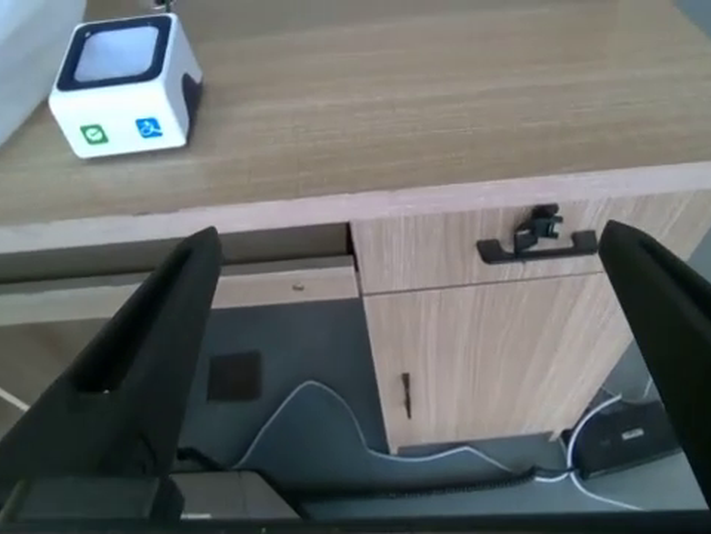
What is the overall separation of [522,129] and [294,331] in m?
0.792

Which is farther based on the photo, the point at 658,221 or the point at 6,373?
the point at 6,373

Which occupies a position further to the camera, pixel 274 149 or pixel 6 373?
pixel 6 373

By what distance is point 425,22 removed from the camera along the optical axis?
526 mm

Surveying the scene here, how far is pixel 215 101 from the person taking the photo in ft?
1.503

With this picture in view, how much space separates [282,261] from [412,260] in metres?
0.122

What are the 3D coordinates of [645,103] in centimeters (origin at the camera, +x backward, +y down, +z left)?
(-40.9, -14.5, -25.6)

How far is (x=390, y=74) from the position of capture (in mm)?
468

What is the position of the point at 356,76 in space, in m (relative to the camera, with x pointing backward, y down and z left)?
(-0.470, -0.189, -0.001)

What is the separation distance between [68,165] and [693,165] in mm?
511

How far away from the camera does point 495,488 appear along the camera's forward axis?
899 mm

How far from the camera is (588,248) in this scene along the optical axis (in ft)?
1.422

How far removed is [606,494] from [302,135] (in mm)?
901

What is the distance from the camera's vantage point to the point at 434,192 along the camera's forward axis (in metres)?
0.372

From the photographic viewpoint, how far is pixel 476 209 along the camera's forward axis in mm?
385

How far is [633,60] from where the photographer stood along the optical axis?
1.471 ft

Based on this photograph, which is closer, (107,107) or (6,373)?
(107,107)

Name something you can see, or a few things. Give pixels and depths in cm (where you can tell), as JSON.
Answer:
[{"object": "scanner", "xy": [122, 92], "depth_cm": 37.9}, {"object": "black handle", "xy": [538, 236]}]
